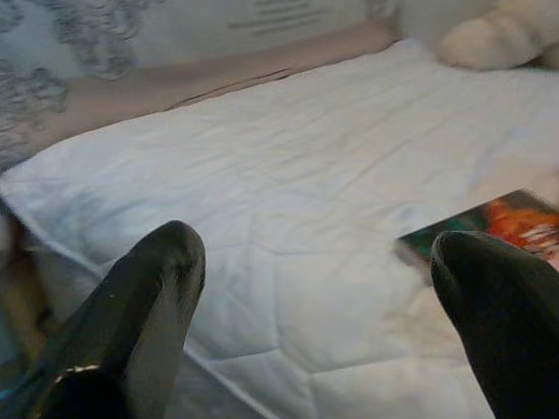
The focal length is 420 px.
Distance of the spot at (371, 238) from the lens in millimeters? Approx. 427 mm
Which has the larger distance to the camera, the spot at (11, 56) or the spot at (304, 9)? The spot at (304, 9)
Which one is deeper in the image, the spot at (189, 414) or the spot at (119, 87)? The spot at (119, 87)
Is it the spot at (81, 149) or the spot at (498, 383) that's closer to the camera? The spot at (498, 383)
Judging from the image, how far is the spot at (498, 383) from the spot at (371, 238) in millimeters? Approx. 354 mm
